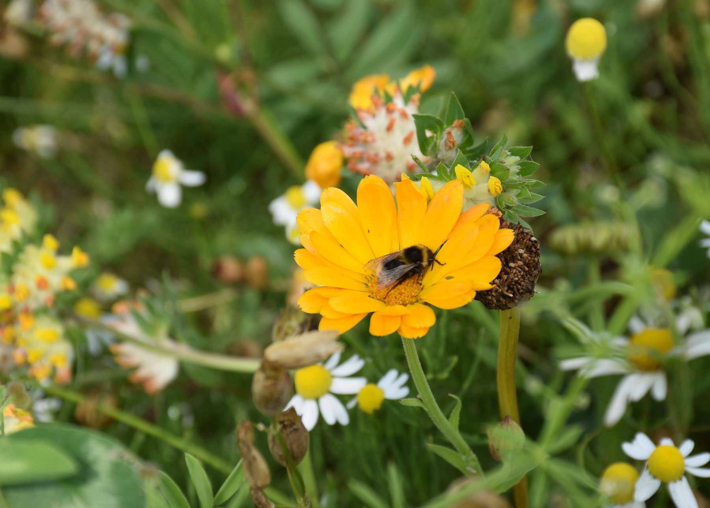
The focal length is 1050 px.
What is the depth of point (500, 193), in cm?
24.4
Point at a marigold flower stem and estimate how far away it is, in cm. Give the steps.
Position in the image: (436, 408)
Endpoints: (402, 337), (480, 474)
Size in the image = sqrt((480 - 402)**2 + (474 - 337)**2) = 158 px
Physical size ~ 3.6 cm
Distance = focal length * physical size / size in the image = 1050 * 3.6 / 158 = 23.9 cm
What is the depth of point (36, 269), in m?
0.335
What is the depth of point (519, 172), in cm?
24.7
